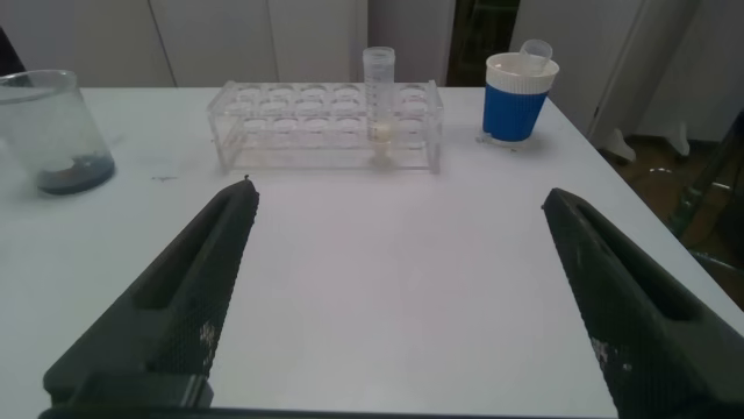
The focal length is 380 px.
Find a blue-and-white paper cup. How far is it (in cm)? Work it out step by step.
Pixel: (517, 91)
Endpoints: (506, 143), (524, 55)
Span in the image = sqrt((524 - 506)**2 + (143 - 55)**2) = 90 px
True span ~ 10.2 cm
Depth = focal length * true span / span in the image = 380 * 10.2 / 90 = 43.1 cm
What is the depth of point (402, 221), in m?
0.35
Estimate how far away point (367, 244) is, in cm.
32.7
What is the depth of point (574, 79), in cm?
147.5
